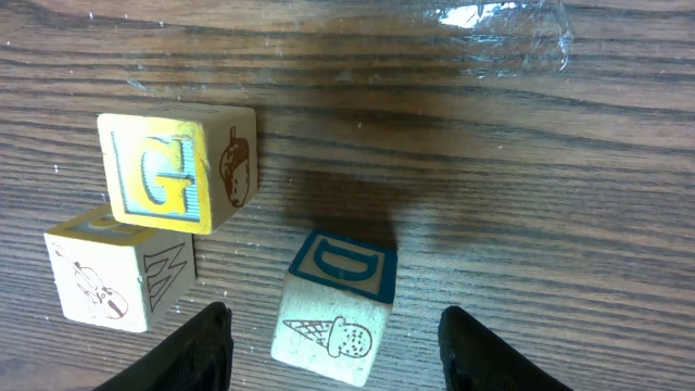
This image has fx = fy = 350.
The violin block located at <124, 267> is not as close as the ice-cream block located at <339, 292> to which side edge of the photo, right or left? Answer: right
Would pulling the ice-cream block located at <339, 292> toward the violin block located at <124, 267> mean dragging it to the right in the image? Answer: no
